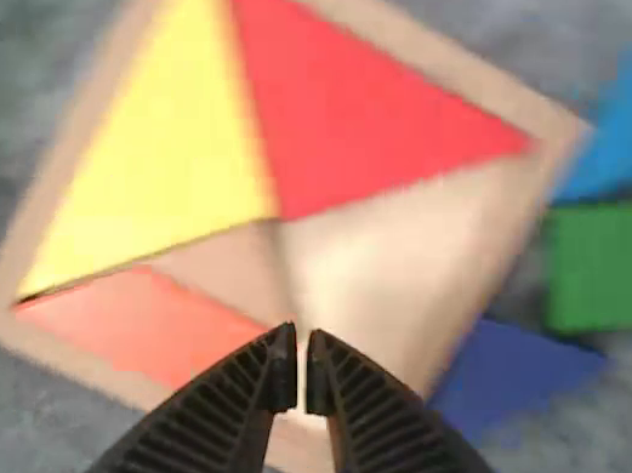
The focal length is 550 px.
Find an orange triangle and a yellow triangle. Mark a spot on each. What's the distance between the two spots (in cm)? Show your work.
Orange triangle: pixel (134, 320), depth ≈ 14.7 cm
Yellow triangle: pixel (158, 170), depth ≈ 14.1 cm
Gap in the image plane ≈ 4.0 cm
Depth gap = 14.7 - 14.1 = 0.6 cm
Total distance = √(gap in the image plane² + depth gap²) = √(4.0² + 0.6²) = 4.0 cm
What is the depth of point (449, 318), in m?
0.154
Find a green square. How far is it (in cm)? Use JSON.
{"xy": [611, 268], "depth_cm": 15.4}
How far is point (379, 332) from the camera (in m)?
0.158
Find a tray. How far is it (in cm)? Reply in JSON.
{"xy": [387, 256], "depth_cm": 15.6}
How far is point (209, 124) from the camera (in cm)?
14.0
